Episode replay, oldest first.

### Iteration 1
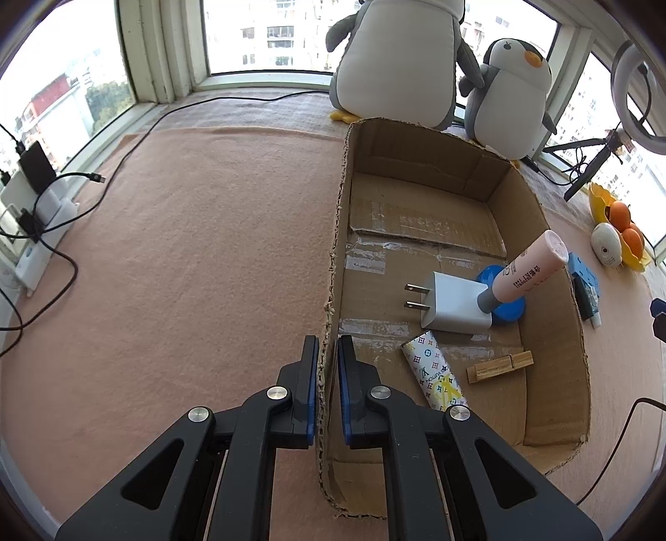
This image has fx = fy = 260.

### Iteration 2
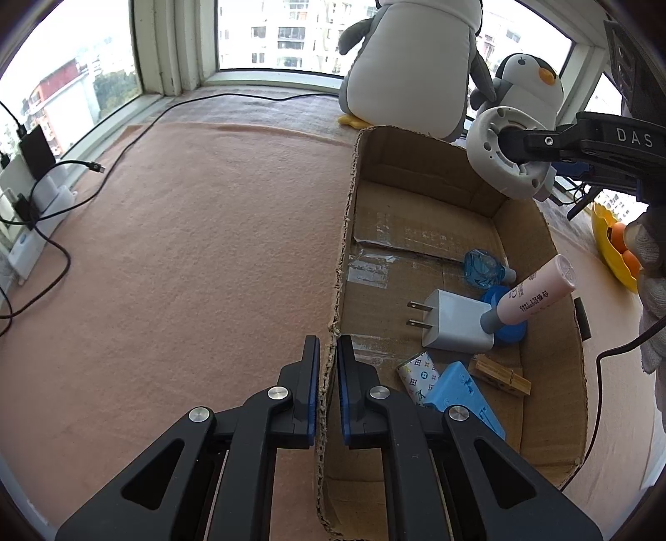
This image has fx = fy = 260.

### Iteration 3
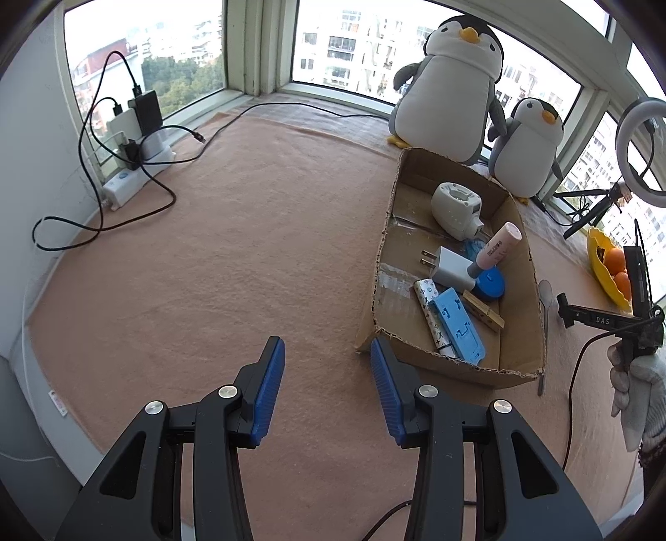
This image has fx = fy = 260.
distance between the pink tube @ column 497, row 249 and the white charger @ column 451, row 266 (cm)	5
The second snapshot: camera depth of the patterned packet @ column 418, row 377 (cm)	13
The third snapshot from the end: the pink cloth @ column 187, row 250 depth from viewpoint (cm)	18
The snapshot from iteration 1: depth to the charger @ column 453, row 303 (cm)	15
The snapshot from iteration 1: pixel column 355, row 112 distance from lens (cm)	29
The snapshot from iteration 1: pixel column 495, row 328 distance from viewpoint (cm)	17
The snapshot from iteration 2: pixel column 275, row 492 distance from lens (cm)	11
